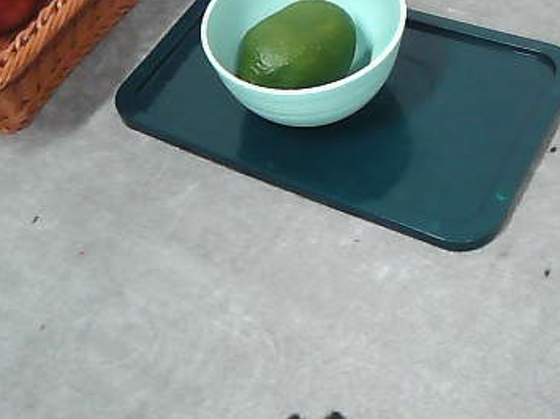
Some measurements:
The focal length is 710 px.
- How far apart, point to point, are the dark tray at [457, 128] and the dark-green avocado at [299, 43] in millimeters?
- Approximately 107 mm
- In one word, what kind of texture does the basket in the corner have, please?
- Woven
- is the dark-green avocado at [299, 43] more distant from the lens than pixel [492, 343]
- Yes
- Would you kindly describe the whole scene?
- A light-coloured bowl holding a green fruit that looks like an avocado or mango sits on a dark teal tray. The tray rests on a grey, mottled surface, and part of a brown wicker basket with something red inside shows at the upper left. Small dark tips, probably the gripper's, are just visible at the bottom edge.
- Compute the norm of the vector from pixel [48, 201] to pixel [492, 343]. Give it in millimeters.
- Approximately 279 mm
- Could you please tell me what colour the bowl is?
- The bowl is a pale mint green.
- Work out how far pixel [446, 275] is from the camera's viewpoint. Give it in millimeters.
- Approximately 377 mm
